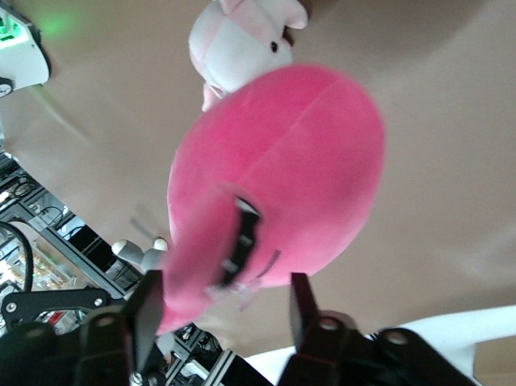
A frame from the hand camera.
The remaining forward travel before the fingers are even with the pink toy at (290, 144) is 0.058 metres.
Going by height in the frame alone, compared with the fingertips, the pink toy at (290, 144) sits higher.
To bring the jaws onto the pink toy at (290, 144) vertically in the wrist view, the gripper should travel 0.071 metres up.
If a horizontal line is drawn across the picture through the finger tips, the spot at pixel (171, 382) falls below it.
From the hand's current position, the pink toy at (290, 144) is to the right.
